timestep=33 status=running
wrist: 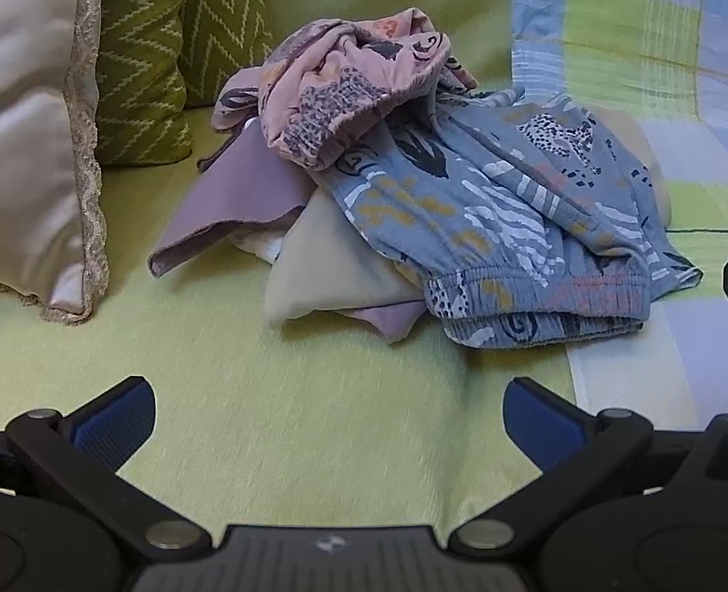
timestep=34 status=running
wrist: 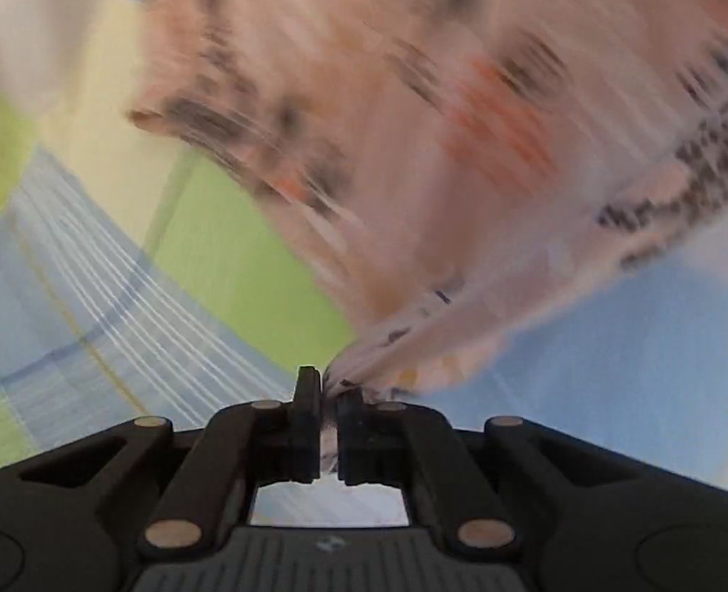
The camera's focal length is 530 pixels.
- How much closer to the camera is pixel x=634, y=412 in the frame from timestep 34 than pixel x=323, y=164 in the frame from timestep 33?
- 0.095 metres
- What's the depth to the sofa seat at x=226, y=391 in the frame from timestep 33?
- roughly 0.273 metres
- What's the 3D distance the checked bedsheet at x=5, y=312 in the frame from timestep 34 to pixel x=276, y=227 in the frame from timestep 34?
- roughly 0.204 metres
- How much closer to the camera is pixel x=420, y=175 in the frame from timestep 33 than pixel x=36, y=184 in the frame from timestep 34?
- 0.057 metres
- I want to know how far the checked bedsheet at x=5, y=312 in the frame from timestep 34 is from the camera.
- roughly 0.295 metres
